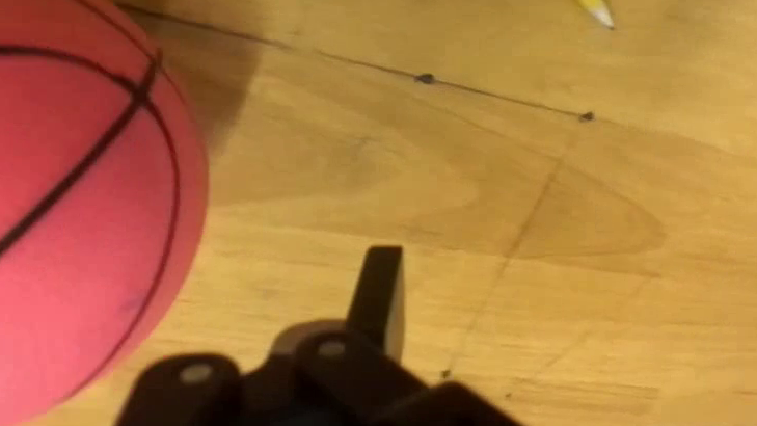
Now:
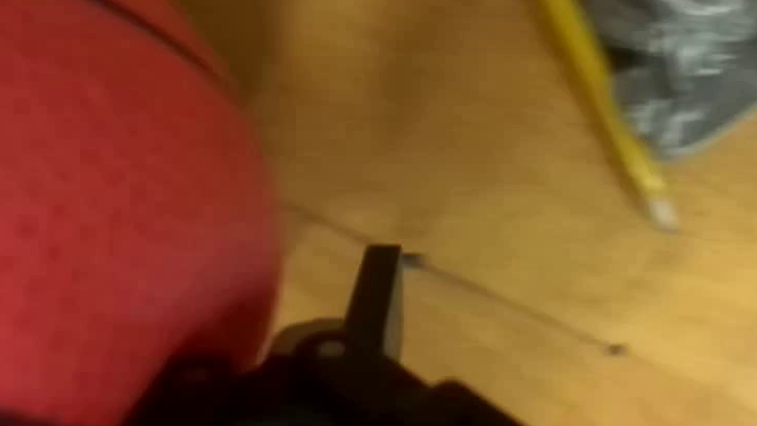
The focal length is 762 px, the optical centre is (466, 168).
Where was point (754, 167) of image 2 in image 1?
out of view
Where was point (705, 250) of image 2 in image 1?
[647, 36]
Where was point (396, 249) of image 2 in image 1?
on the gripper
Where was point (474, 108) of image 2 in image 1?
out of view
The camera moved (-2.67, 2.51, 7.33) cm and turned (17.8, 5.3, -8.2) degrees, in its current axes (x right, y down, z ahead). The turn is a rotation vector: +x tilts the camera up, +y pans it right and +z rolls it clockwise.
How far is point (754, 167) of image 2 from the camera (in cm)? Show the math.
In image 1: out of view, so can't triangulate
Depth ≈ 20.6 cm
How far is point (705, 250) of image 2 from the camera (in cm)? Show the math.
In image 1: (647, 36)
Lens distortion: small
With the camera's turn undone = (647, 36) rotated by (-17.8, -5.3, 8.2) degrees = (573, 296)
Parallax in x = 573 - 705 = -132 px
Pixels from centre = 573 - 466 = 107 px
Depth = (focal length * move right - pixels from centre * move ahead) / parallax = (762 * (-2.67) - 107 * 7.33) / (-132) = (-2034.54 - 784.31) / (-132) = -2818.85 / (-132) = 21.4 cm
